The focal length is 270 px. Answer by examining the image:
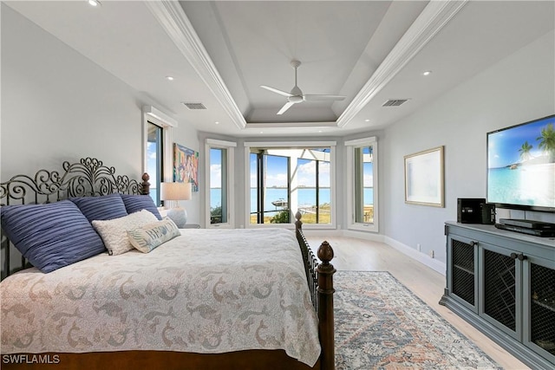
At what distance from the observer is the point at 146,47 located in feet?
7.82

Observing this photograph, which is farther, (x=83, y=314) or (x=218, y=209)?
(x=218, y=209)

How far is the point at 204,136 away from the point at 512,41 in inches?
206

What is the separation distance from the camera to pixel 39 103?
2.10 metres

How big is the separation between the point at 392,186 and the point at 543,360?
3.95 metres

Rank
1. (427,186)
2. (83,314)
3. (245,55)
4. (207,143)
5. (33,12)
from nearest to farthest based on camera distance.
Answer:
1. (83,314)
2. (33,12)
3. (245,55)
4. (427,186)
5. (207,143)

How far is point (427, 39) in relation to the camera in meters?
2.31

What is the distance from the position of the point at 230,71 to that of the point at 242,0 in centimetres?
153

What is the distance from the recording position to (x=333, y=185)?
6.61 meters

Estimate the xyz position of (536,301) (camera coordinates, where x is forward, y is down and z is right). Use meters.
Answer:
(1.87, 0.81, 1.79)

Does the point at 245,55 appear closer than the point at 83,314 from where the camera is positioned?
No

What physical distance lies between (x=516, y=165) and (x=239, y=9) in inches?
111

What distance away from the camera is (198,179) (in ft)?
18.9

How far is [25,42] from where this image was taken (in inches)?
78.2

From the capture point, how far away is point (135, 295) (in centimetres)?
142

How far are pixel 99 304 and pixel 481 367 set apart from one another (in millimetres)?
2458

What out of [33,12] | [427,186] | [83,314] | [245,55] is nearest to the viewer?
[83,314]

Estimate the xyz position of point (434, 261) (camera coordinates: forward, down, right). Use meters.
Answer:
(3.96, 1.12, 2.30)

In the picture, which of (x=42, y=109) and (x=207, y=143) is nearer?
(x=42, y=109)

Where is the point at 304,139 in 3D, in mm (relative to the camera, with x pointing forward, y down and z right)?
(6637, -1106, 670)

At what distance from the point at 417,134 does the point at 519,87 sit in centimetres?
199

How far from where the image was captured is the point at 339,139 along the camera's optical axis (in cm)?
663

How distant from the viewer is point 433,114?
4.05 meters
